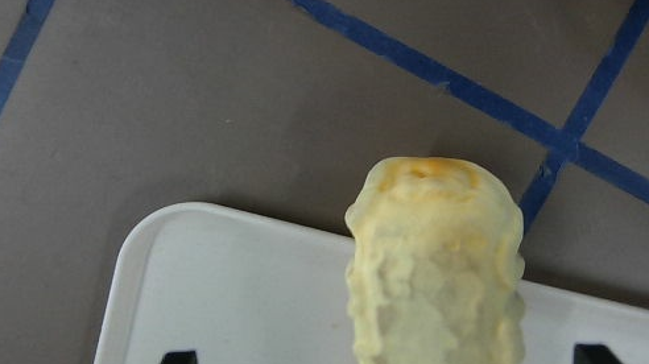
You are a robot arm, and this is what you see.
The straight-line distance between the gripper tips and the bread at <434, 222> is 7.4 centimetres.
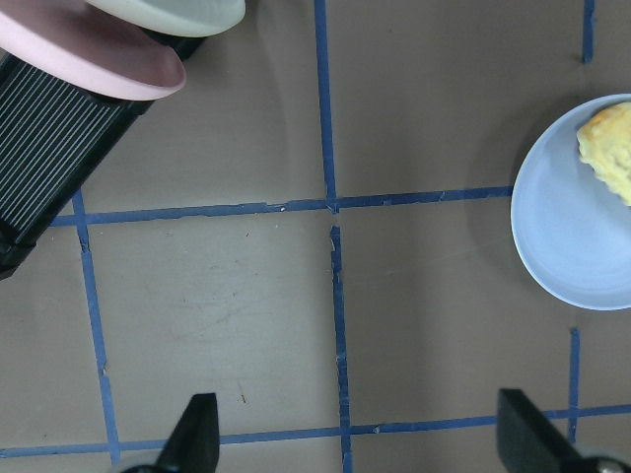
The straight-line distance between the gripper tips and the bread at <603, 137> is 36.1 centimetres.
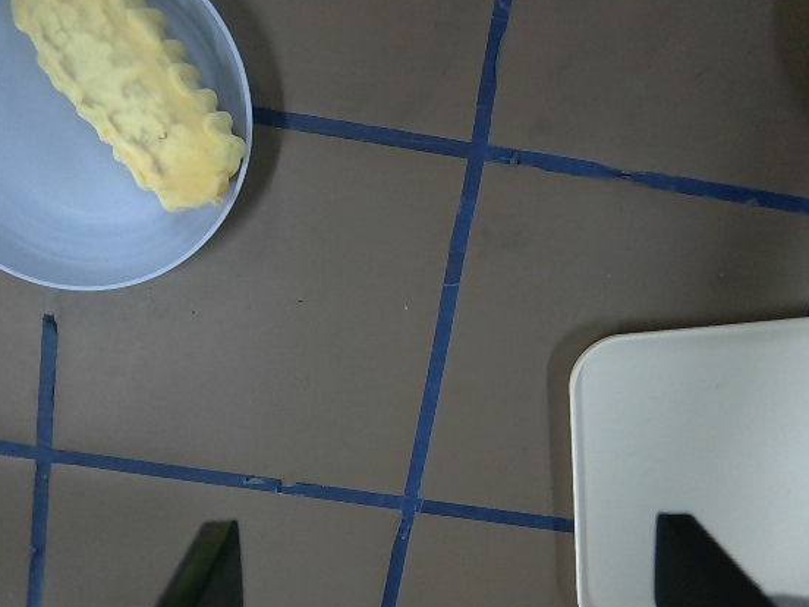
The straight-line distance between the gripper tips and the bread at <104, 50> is 30.5 centimetres.
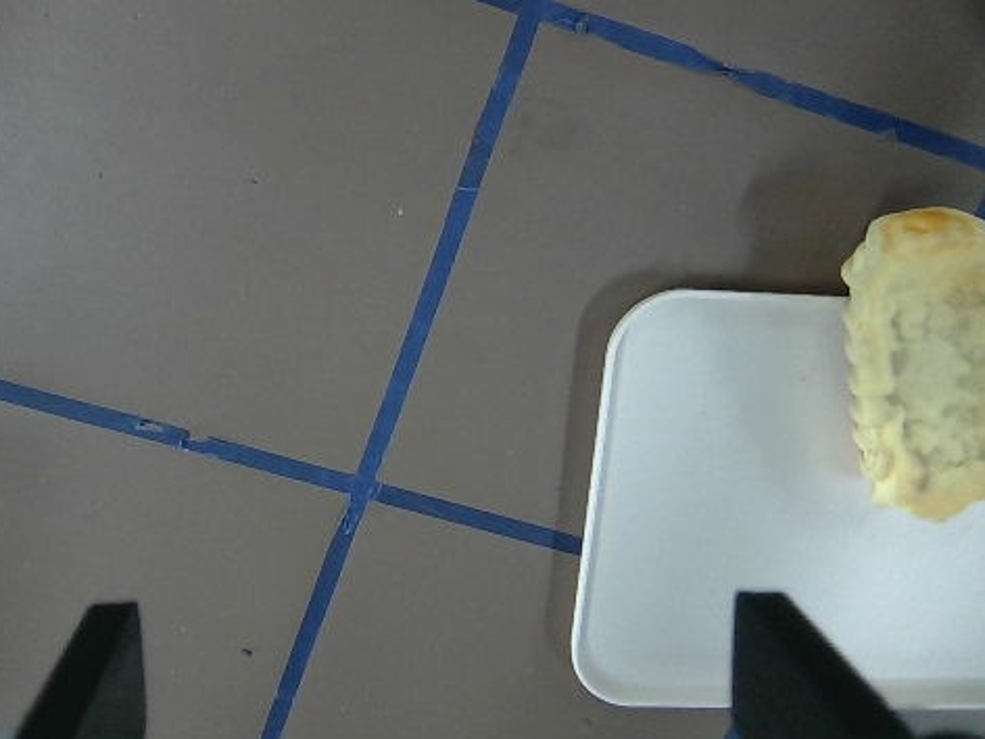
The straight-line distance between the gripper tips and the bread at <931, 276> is 33.5 centimetres.
